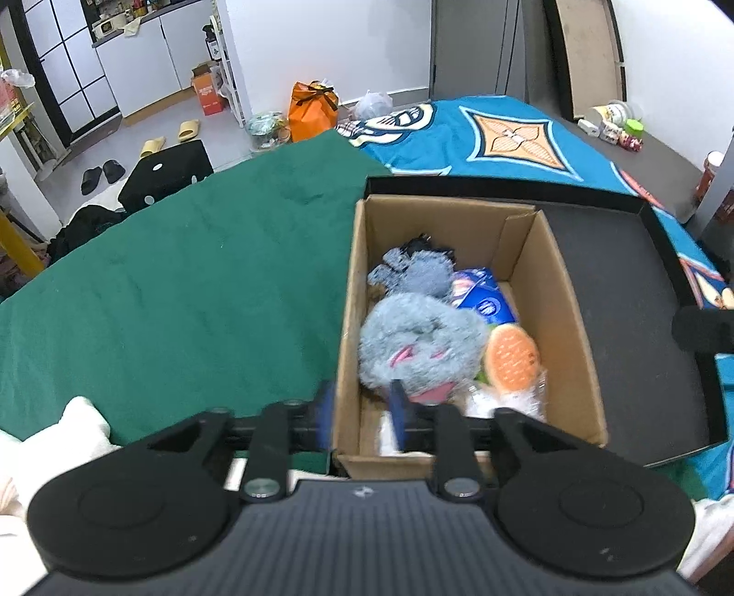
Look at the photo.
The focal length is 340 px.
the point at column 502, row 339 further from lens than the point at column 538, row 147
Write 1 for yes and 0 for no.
0

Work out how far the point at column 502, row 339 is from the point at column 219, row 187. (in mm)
426 mm

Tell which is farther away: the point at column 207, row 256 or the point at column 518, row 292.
the point at column 207, row 256

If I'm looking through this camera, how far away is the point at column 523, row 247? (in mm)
271 mm

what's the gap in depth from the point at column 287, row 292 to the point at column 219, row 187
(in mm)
108 mm

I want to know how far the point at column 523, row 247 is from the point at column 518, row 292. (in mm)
41 mm

